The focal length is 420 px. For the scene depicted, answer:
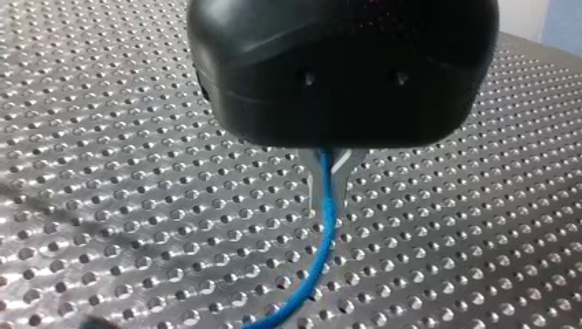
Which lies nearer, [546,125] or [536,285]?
[536,285]

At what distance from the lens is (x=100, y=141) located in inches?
12.43

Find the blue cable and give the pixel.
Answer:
(319,261)

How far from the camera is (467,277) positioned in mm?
281

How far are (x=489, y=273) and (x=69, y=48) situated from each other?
1.318 ft

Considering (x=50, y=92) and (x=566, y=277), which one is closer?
(x=566, y=277)

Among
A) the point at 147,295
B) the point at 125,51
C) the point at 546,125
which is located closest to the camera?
the point at 147,295

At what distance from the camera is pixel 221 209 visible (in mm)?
286

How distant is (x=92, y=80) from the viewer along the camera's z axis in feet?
1.18

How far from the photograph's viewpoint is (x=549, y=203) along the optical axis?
349 millimetres

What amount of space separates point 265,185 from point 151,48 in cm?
20.7

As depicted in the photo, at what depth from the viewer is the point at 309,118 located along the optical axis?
87mm

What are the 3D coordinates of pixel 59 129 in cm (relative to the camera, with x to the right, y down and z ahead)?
(-17.6, -3.6, 31.2)

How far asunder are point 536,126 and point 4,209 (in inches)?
18.30

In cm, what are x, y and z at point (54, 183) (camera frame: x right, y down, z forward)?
(-16.0, 0.4, 27.7)

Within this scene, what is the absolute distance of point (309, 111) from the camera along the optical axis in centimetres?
8.6

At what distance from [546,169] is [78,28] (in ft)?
1.54

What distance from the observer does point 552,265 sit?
0.990 ft
